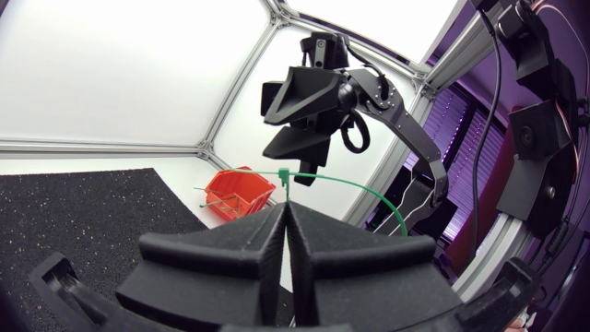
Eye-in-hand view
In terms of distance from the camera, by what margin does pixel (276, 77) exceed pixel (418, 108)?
Roughly 21.0 centimetres

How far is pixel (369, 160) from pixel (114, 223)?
Roughly 81.9 centimetres

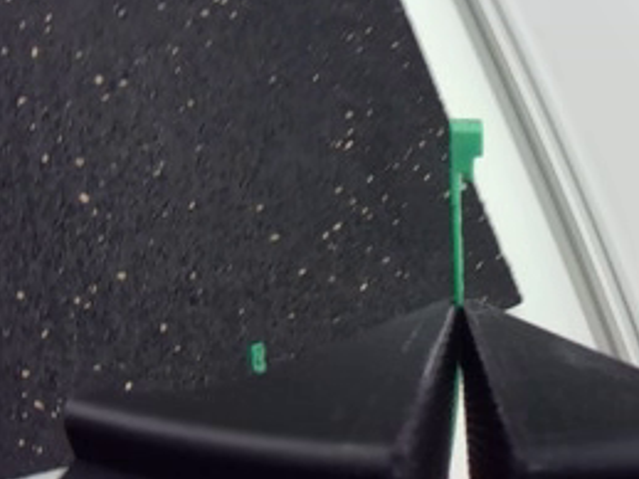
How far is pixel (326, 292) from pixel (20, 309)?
Roughly 22.0 centimetres

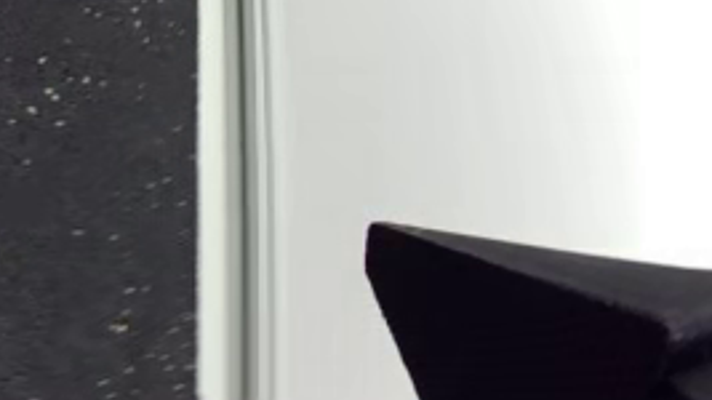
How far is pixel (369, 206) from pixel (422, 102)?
Roughly 11.5 centimetres

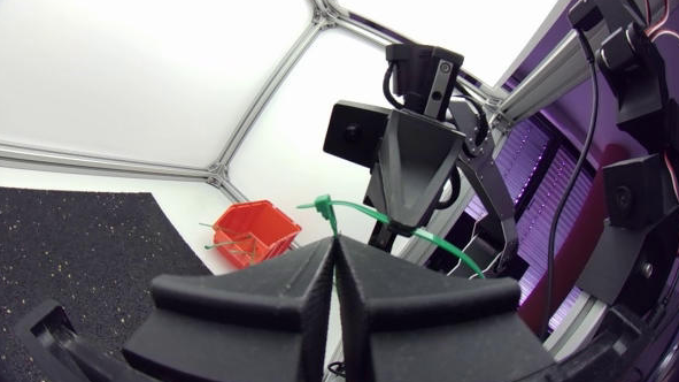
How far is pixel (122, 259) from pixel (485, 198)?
Roughly 60.5 centimetres

